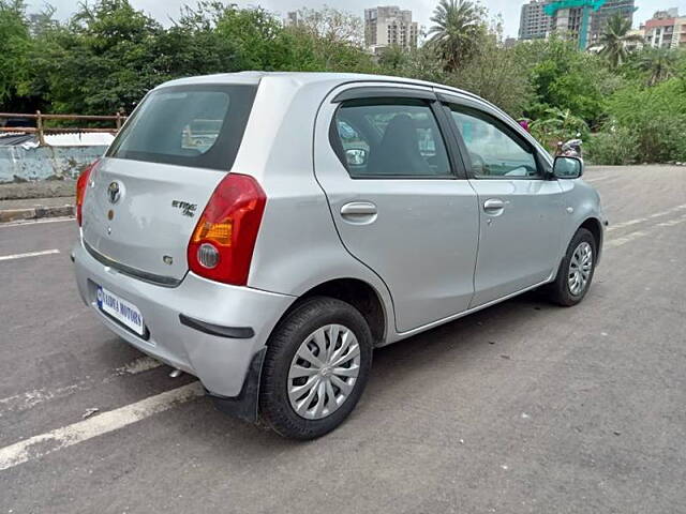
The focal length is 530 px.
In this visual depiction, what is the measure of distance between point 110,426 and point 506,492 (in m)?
1.91

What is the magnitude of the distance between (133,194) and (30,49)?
31.1 meters

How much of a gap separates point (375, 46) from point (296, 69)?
31.0 metres

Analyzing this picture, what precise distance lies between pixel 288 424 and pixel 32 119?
11.8 metres

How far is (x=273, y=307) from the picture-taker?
2279 mm

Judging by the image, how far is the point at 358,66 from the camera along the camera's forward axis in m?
37.4

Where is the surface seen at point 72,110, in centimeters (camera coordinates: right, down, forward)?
(-1241, -671, 2433)

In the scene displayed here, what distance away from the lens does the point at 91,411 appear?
279cm

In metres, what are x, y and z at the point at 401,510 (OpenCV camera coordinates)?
(0.24, 1.03, 2.15)

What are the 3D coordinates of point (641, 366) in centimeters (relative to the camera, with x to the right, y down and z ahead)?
(197, 72, 350)

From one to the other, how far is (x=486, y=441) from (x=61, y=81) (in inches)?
1039

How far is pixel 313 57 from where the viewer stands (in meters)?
32.8

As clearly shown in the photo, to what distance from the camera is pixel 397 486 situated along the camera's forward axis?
229 cm

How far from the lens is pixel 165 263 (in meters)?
2.40

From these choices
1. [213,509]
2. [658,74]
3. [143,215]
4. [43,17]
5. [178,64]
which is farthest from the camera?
[658,74]

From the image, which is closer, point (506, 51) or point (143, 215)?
point (143, 215)

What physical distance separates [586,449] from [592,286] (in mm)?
3007

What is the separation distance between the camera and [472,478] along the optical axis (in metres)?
2.35

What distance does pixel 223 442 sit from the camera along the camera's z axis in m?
2.58

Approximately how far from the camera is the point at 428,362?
3.49 metres

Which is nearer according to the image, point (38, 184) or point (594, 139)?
point (38, 184)

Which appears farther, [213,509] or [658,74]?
[658,74]

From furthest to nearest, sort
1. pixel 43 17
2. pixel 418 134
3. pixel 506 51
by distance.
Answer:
pixel 43 17
pixel 506 51
pixel 418 134
